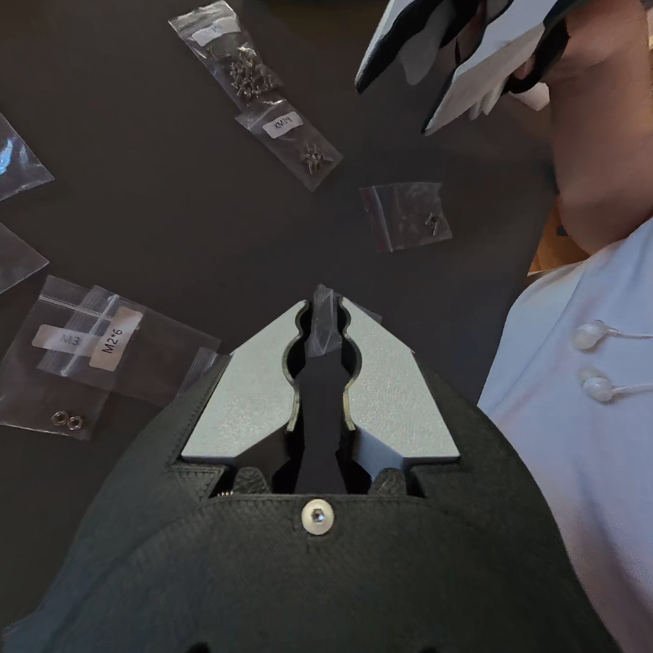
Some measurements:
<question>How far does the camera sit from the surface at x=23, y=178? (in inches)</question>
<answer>Looking through the camera, the surface at x=23, y=178 is about 5.0 in away.</answer>
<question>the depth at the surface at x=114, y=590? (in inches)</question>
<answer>Relative to the camera, the surface at x=114, y=590 sits at a depth of 1.7 in.</answer>
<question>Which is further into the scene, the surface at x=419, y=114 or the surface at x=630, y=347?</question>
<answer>Comparing the surface at x=419, y=114 with the surface at x=630, y=347, the object at greater depth is the surface at x=419, y=114.</answer>
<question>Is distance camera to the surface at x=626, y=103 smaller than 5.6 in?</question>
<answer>No.</answer>
